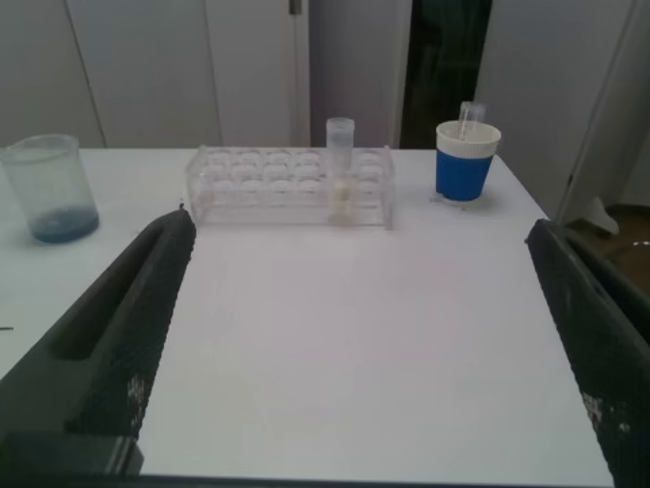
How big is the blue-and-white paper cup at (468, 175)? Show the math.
Real size ~ 8.9 cm
Edges: (468, 129), (468, 201)
Size in the image = 201 - 129 = 72 px
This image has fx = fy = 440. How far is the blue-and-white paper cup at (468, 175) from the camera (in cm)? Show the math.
Depth = focal length * real size / size in the image = 440 * 8.9 / 72 = 54.4 cm
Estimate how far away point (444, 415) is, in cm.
31.7
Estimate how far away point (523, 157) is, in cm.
161.8
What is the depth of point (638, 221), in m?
1.80
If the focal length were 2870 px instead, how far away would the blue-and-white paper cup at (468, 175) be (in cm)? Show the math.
Depth = focal length * real size / size in the image = 2870 * 8.9 / 72 = 354.8 cm
